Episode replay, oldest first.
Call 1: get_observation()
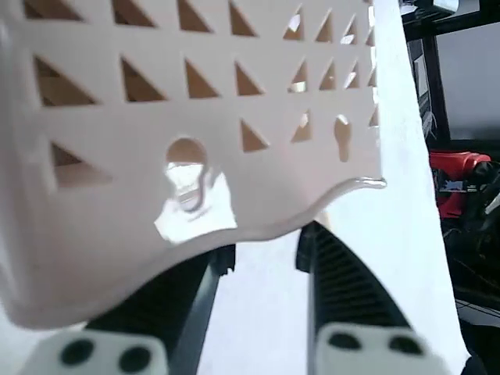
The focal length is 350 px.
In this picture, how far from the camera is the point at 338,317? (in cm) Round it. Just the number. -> 9
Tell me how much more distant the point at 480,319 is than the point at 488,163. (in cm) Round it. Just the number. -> 23
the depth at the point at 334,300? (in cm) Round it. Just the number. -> 9
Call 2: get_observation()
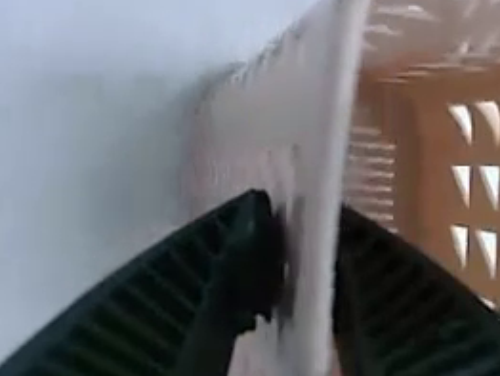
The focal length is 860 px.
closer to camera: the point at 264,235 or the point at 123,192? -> point at 264,235
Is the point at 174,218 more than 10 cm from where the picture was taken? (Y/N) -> Y
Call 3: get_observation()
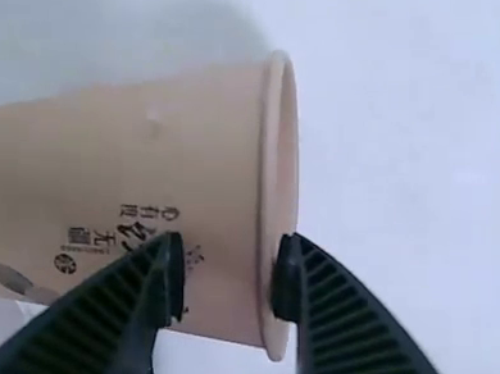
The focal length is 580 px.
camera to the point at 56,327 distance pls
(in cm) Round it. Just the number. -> 10
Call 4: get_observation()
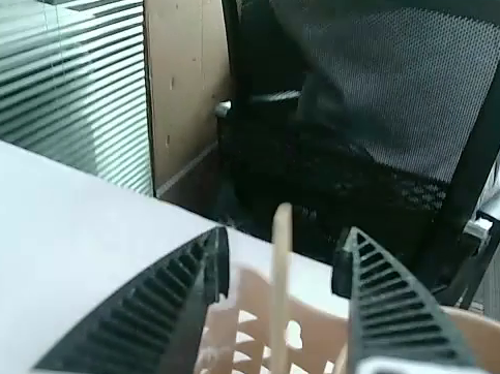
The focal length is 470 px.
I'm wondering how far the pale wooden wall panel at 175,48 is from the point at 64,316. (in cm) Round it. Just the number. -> 78
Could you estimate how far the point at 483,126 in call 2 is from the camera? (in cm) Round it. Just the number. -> 23
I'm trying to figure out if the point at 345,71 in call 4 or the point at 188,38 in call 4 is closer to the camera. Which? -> point at 345,71 in call 4
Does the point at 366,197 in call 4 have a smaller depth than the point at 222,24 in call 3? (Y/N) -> N
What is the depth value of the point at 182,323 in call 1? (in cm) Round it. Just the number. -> 8
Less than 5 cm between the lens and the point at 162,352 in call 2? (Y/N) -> N
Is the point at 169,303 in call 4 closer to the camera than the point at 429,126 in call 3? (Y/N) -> Y
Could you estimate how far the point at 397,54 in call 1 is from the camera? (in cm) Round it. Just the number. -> 31
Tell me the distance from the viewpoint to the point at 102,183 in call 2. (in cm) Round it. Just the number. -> 23
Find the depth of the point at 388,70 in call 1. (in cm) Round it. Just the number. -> 30
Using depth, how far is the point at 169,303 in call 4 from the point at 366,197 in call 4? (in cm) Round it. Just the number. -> 65
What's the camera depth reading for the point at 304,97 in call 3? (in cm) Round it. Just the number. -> 17
